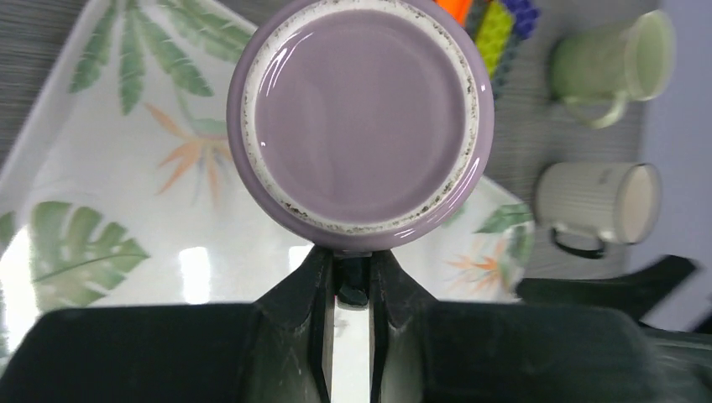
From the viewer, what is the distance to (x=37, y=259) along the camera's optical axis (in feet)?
0.68

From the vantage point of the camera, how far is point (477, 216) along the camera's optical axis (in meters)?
0.39

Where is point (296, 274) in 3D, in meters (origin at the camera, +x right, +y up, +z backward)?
(-0.017, -0.020, -0.104)

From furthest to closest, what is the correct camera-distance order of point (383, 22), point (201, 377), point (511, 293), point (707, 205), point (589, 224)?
1. point (707, 205)
2. point (511, 293)
3. point (589, 224)
4. point (383, 22)
5. point (201, 377)

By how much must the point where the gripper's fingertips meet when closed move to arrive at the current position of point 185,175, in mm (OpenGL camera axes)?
(-112, 36, -92)

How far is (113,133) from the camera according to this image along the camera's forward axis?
21.9 cm

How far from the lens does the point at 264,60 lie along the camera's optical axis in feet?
0.34

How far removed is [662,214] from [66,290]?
2.462ft

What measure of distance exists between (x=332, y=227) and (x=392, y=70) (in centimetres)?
4.9

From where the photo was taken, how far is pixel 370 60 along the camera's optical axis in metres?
0.10

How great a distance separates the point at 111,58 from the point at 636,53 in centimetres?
51.3

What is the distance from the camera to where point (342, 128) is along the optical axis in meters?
0.11

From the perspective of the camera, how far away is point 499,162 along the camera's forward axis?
40.5 centimetres

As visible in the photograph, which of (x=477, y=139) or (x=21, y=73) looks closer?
(x=477, y=139)

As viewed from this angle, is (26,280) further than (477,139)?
Yes

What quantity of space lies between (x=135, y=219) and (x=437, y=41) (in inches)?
8.46

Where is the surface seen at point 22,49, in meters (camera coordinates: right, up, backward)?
(-0.184, 0.085, -0.198)

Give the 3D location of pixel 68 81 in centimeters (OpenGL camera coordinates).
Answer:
(-16.1, 6.8, -20.1)

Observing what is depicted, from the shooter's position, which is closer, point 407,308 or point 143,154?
point 407,308

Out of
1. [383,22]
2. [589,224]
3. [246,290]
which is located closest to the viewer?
[383,22]

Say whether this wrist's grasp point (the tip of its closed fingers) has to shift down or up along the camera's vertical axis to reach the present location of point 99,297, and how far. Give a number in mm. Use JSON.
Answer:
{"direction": "down", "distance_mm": 41}

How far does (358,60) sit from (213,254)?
198mm

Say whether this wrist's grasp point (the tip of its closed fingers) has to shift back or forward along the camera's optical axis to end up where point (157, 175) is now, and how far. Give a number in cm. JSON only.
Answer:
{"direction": "forward", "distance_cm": 8.4}

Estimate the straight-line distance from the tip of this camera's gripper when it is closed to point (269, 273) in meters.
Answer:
0.15

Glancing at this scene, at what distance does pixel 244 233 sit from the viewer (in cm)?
26.5

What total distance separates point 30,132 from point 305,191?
182mm

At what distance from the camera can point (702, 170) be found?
0.53 m
